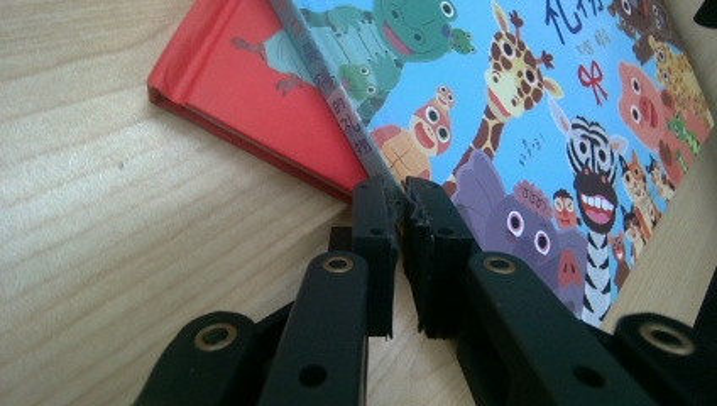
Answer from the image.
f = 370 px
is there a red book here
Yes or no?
Yes.

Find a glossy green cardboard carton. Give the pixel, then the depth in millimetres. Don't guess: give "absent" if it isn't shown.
absent

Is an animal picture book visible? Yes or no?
Yes.

